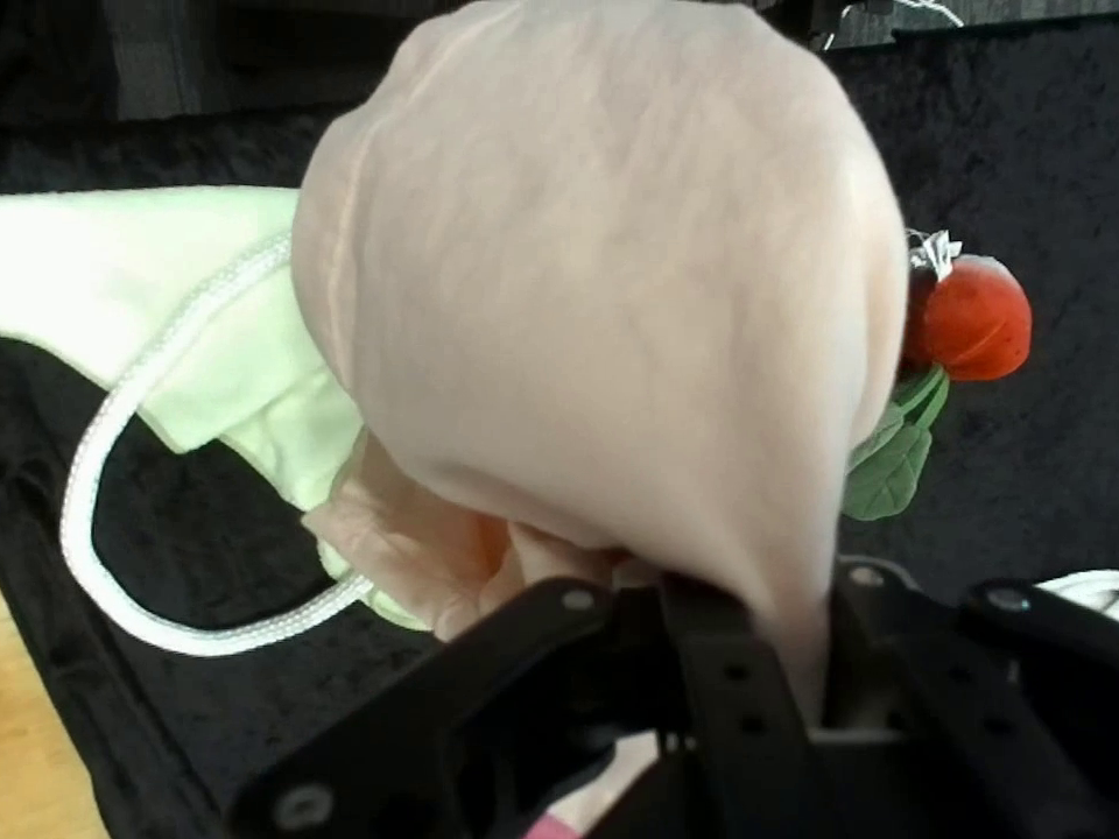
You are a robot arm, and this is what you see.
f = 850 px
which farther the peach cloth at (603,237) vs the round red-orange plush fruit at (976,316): The round red-orange plush fruit.
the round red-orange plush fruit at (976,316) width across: 2.4in.
